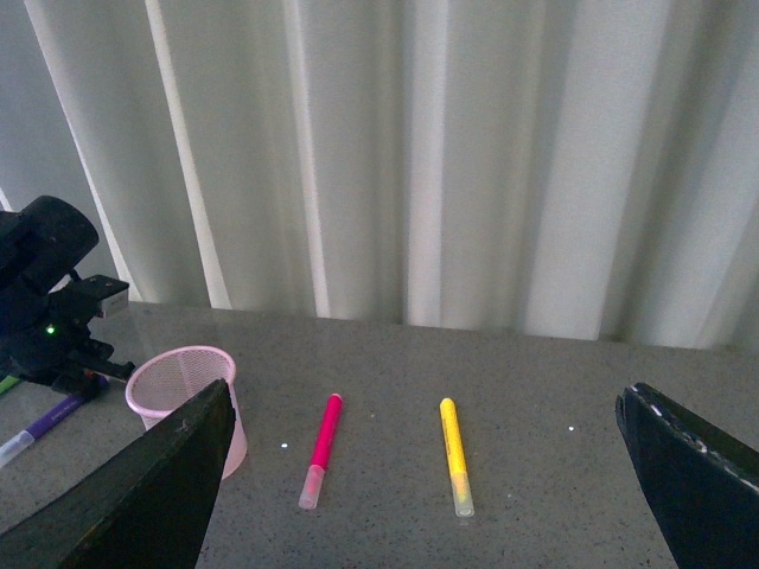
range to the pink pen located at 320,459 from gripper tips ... 38 centimetres
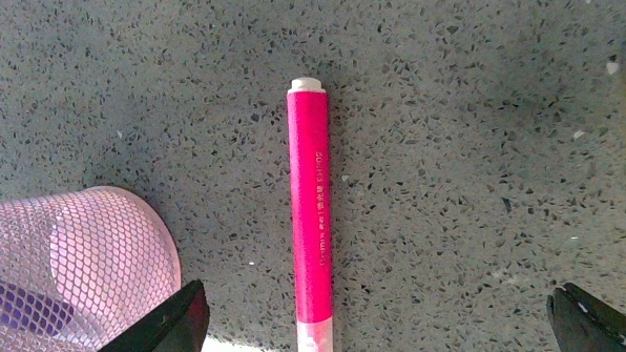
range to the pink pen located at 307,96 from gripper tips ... 9 centimetres
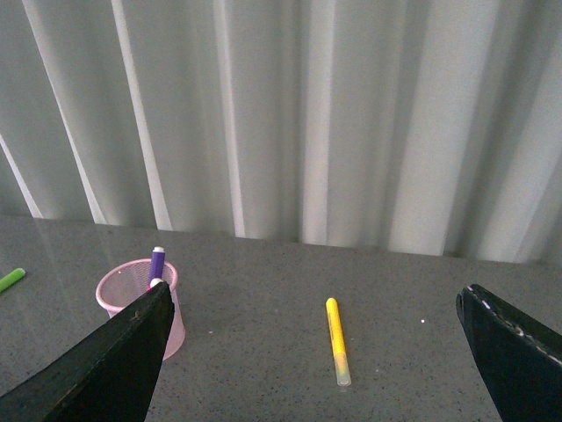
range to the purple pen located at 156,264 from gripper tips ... 36 centimetres
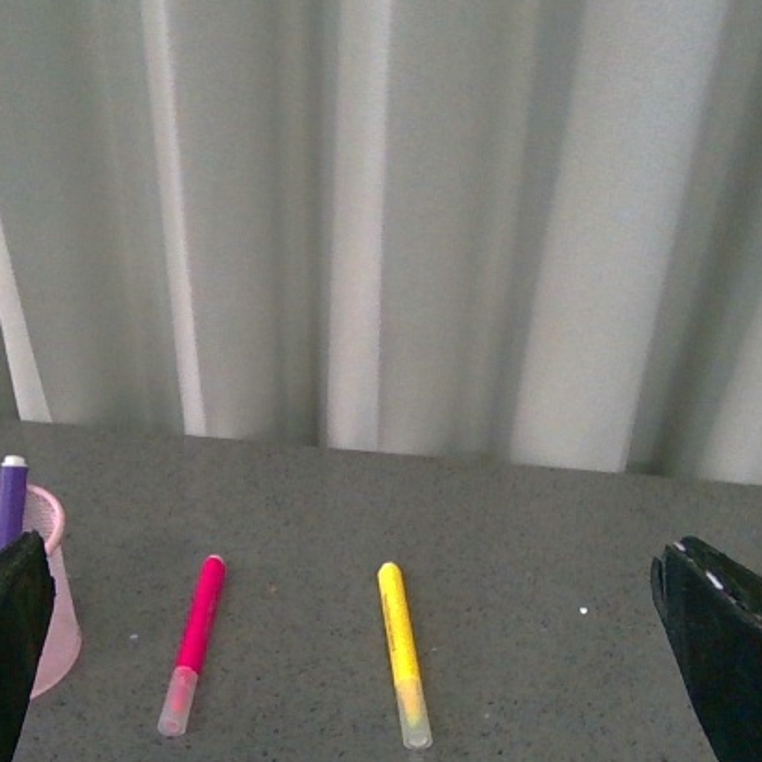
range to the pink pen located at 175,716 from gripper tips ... 36 centimetres
